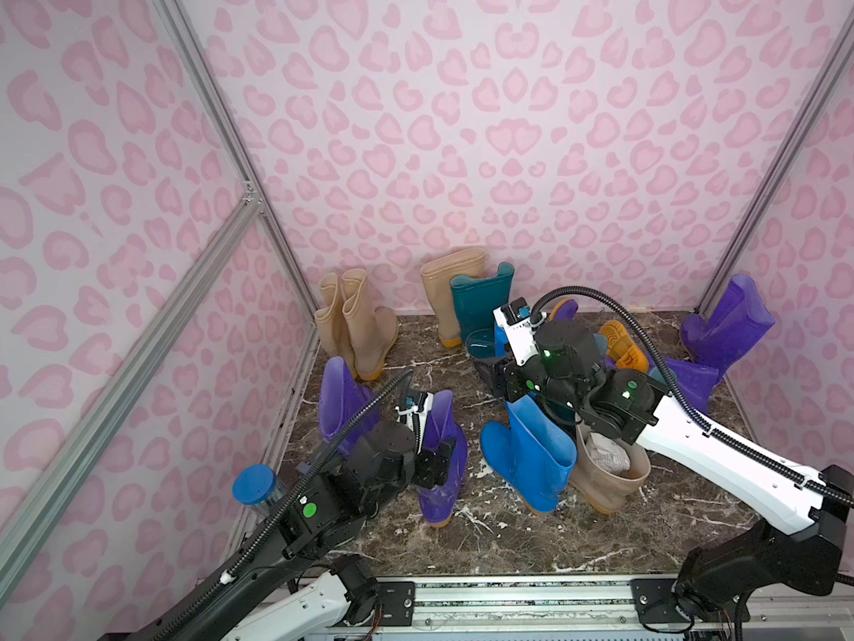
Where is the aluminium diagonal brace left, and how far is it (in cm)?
(185, 294), 72.3 cm
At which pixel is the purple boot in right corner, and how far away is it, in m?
(714, 339), 1.003 m
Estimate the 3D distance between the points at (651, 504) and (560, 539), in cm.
21.4
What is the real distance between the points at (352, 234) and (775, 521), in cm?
104.0
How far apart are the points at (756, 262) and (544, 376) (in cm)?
81.7
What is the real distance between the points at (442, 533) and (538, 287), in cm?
71.8
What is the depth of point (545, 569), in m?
0.79
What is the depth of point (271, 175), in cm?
94.3
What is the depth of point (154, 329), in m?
0.67
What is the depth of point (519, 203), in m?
1.01
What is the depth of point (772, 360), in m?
0.99
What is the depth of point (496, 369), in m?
0.60
